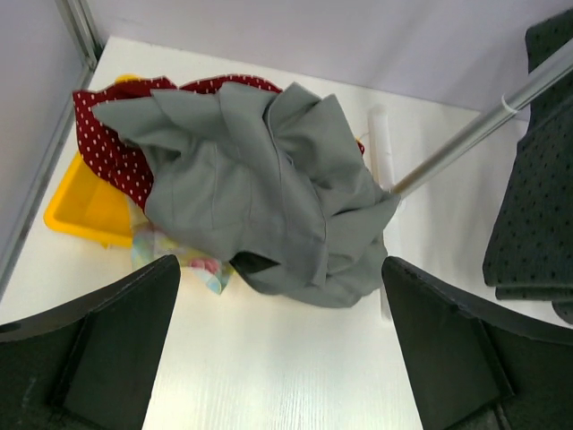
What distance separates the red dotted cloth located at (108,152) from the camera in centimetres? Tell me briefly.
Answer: About 44.6 cm.
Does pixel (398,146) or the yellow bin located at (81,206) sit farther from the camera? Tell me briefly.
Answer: Pixel (398,146) sits farther back.
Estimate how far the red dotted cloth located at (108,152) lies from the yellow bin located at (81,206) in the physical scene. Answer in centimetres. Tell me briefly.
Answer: Around 7.8 cm, point to point.
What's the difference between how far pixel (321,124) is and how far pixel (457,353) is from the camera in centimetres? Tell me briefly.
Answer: Just about 25.0 cm.
